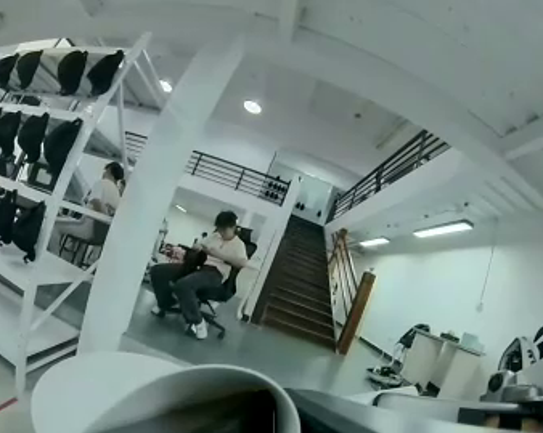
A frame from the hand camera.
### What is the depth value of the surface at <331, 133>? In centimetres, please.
roughly 768 cm

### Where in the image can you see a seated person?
<214, 270>

